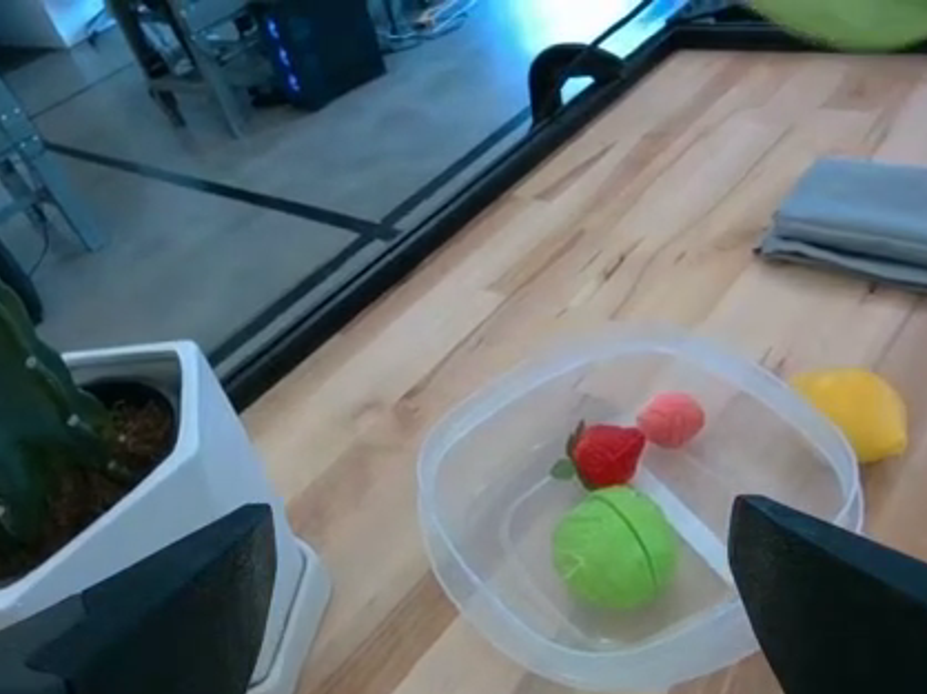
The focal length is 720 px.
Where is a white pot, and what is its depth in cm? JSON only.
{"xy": [207, 480], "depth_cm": 26.1}
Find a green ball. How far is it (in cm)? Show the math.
Pixel: (615, 535)
Edge pixels: (572, 594), (658, 508)
Size in the image = sqrt((658 - 572)^2 + (594 - 508)^2) = 122 px
Actual size: about 5.1 cm
Distance from the camera = focal length * actual size / size in the image = 720 * 5.1 / 122 = 30.1 cm
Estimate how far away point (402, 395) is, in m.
0.465
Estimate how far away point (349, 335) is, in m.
0.529
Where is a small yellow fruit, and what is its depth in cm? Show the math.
Pixel: (852, 395)
Edge pixels: (827, 370), (901, 452)
Size in the image = sqrt((901 - 827)^2 + (452 - 370)^2) = 110 px
Actual size: about 4.9 cm
Distance from the camera = focal length * actual size / size in the image = 720 * 4.9 / 110 = 32.1 cm
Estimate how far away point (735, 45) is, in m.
0.714
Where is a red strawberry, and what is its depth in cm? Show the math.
Pixel: (606, 446)
Edge pixels: (571, 456), (639, 456)
Size in the image = 639 - 571 = 68 px
Actual size: about 3.3 cm
Distance from the camera = focal length * actual size / size in the image = 720 * 3.3 / 68 = 34.9 cm
